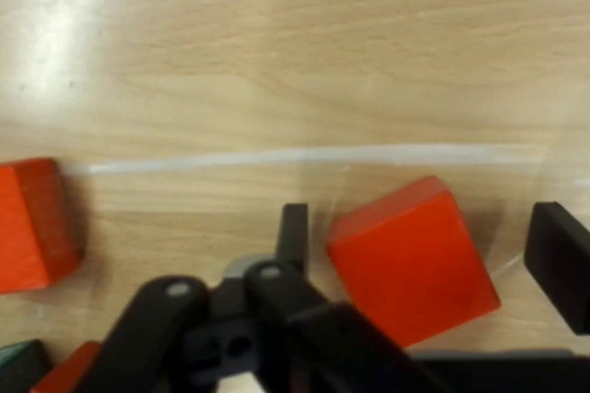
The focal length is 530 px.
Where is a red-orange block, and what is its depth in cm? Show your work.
Pixel: (413, 267)
Edges: (349, 295), (471, 237)
Size in the image = sqrt((471 - 349)^2 + (295 - 237)^2) = 135 px
Real size: about 3.7 cm
Depth = focal length * real size / size in the image = 530 * 3.7 / 135 = 14.5 cm
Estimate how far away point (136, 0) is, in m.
0.166
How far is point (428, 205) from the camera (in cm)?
14.2
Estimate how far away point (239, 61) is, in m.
0.166
